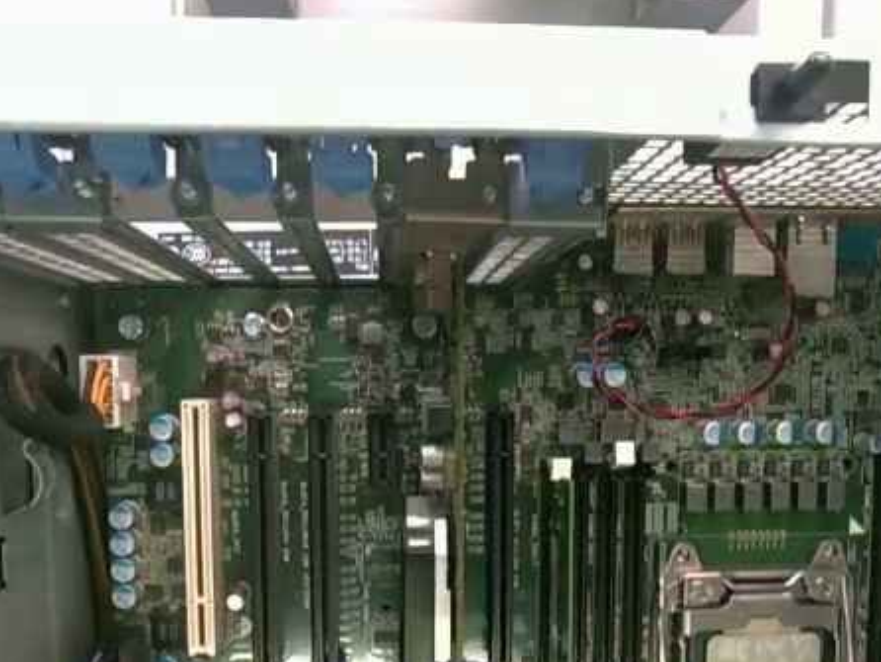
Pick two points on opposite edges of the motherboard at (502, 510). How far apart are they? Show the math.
True span ≈ 27.4 cm
Opposite edges: (111, 503), (874, 517)
Apparent span = √((874 - 111)² + (517 - 503)²) = 763 px
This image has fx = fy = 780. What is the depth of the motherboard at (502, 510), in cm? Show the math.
Distance from the camera = focal length × true span / apparent span = 780 × 27.4 / 763 = 28.0 cm
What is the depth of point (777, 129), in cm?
12.3
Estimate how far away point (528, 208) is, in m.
0.161
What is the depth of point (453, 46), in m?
0.117
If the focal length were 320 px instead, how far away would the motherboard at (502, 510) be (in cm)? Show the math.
Distance from the camera = focal length × true span / apparent span = 320 × 27.4 / 763 = 11.5 cm
